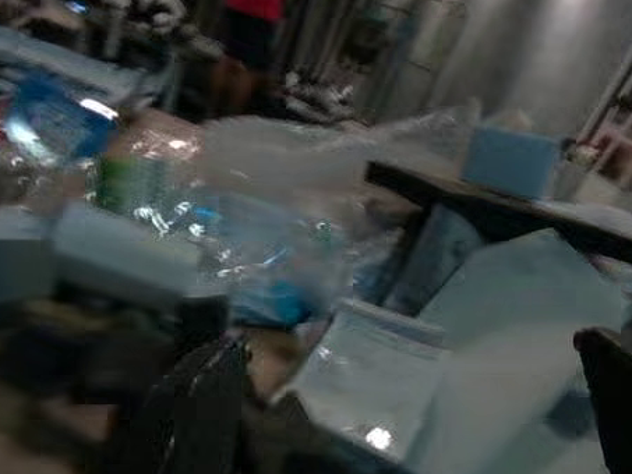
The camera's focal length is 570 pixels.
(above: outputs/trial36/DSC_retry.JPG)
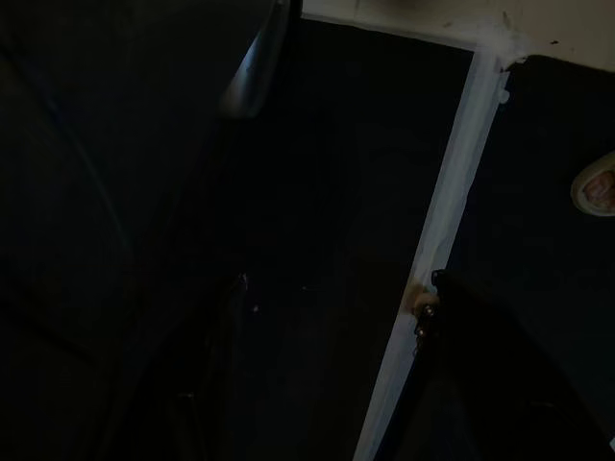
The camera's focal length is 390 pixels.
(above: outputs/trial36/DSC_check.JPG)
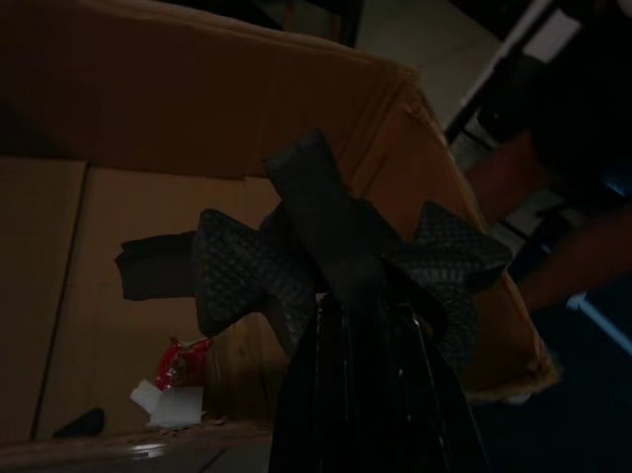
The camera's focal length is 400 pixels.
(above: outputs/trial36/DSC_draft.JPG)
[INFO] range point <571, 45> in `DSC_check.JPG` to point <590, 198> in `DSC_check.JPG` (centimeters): 20.5
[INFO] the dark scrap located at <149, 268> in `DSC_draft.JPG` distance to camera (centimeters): 13.9
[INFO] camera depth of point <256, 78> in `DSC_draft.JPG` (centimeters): 35.6
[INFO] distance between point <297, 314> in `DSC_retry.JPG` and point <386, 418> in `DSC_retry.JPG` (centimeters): 13.4
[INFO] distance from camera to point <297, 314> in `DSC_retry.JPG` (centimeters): 41.0
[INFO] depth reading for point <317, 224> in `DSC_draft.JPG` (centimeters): 11.1
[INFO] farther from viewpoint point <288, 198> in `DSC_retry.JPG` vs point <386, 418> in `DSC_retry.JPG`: point <288, 198> in `DSC_retry.JPG`
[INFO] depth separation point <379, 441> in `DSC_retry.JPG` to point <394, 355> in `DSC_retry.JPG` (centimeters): 6.2
